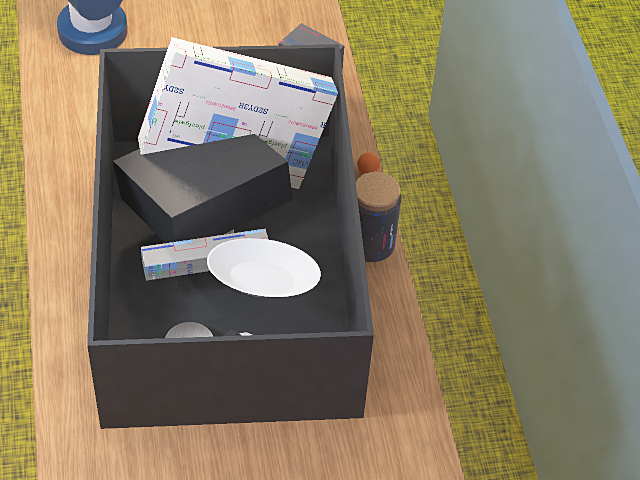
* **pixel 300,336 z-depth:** 1.91 m
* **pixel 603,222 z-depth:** 2.21 m
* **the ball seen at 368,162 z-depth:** 2.37 m
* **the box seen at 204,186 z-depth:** 2.13 m
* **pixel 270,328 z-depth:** 2.18 m
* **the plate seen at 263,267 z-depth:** 2.07 m
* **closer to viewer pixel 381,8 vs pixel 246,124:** pixel 246,124
